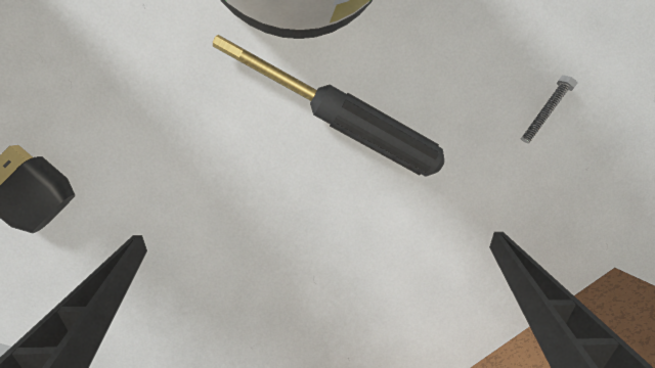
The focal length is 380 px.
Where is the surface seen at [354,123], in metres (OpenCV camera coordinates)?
(0.009, -0.021, 0.131)

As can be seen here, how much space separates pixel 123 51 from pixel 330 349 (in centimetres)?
13.9

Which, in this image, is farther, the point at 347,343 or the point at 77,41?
the point at 347,343

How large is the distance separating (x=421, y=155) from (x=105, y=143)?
0.373ft

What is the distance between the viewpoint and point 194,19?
13.2 centimetres

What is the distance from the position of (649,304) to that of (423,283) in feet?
0.270

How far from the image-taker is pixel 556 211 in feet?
0.517

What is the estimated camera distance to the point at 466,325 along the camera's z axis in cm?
16.3

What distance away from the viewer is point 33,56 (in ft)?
0.423

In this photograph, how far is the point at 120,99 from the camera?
0.134 metres

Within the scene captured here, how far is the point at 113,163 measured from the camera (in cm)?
13.8

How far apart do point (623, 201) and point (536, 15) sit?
0.087 metres

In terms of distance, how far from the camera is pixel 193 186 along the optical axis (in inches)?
5.58

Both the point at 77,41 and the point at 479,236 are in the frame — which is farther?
the point at 479,236

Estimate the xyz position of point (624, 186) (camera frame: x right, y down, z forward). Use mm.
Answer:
(125, 1, 159)

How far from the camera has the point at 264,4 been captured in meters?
0.099
